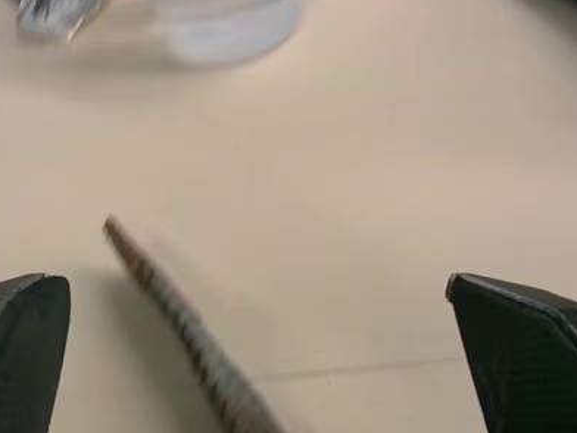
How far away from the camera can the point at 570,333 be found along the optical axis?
7.2 centimetres

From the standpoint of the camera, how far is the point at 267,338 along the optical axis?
0.181m

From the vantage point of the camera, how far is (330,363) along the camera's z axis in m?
0.168

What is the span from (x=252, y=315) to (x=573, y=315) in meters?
0.125

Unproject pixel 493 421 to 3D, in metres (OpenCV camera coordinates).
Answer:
(0.031, 0.031, 0.087)

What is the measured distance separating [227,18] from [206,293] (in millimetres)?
151

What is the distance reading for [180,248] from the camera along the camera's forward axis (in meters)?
0.218

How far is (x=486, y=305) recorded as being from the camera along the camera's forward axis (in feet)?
0.300

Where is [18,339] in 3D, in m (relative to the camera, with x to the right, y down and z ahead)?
(-0.034, 0.015, 0.068)

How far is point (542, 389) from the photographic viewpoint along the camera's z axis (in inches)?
2.95

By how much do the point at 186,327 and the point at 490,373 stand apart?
0.352ft

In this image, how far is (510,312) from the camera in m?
0.084

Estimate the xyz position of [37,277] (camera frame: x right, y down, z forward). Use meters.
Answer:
(-0.038, 0.009, 0.083)

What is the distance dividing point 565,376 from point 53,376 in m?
0.071

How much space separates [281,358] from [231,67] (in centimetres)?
18.0

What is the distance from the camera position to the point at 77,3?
367mm

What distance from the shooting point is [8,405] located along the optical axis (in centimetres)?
6.3
